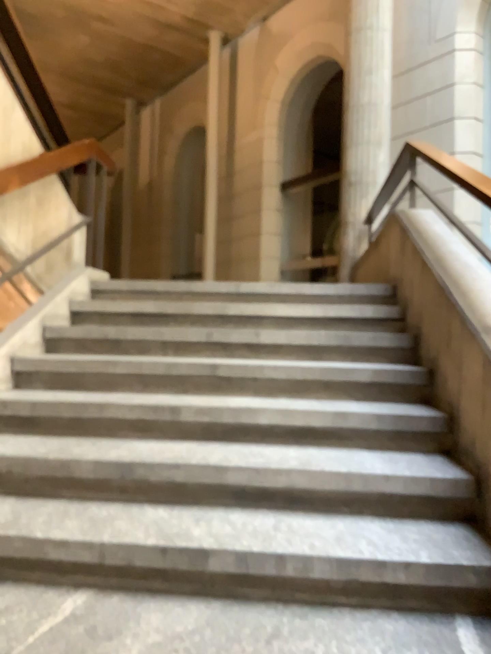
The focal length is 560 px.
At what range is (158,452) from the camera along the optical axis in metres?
1.98

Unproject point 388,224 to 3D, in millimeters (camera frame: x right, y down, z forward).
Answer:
(970, -640, 3740)

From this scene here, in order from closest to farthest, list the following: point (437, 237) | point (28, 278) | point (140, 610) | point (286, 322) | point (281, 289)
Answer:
point (140, 610)
point (437, 237)
point (286, 322)
point (28, 278)
point (281, 289)

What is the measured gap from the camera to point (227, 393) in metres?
2.42

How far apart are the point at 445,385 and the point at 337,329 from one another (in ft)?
2.98

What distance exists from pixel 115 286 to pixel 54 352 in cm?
103

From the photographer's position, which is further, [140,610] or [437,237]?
[437,237]

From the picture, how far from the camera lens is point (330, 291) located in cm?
354

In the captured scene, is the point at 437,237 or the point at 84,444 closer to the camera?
the point at 84,444

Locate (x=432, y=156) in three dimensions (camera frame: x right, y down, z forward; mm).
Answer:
(909, -795, 2691)

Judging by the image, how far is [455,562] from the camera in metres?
1.51

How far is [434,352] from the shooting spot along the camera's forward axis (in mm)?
2367

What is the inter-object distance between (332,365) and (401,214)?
1475 mm

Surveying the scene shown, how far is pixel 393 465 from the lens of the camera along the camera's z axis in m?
1.96

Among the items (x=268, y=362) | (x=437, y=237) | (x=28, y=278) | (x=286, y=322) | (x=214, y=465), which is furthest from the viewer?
(x=28, y=278)

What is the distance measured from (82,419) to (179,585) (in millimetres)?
929

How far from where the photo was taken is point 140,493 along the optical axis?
6.40 ft

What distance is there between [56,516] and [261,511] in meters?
0.65

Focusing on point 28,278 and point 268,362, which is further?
point 28,278

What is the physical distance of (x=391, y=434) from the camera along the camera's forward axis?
2191 millimetres

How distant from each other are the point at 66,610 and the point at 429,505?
1.15 m

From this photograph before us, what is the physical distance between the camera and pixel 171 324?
311cm

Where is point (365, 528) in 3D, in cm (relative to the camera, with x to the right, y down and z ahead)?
(38, 65, 172)
